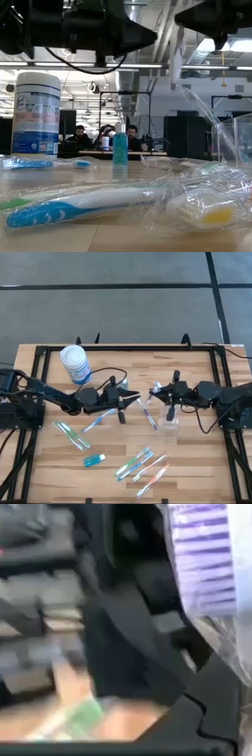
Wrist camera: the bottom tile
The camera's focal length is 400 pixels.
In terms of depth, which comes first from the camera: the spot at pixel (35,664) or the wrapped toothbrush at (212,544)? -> the wrapped toothbrush at (212,544)
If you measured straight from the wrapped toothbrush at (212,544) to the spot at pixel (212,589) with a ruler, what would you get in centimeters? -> 0.9 centimeters
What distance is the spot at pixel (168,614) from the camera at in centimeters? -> 22.2 centimeters
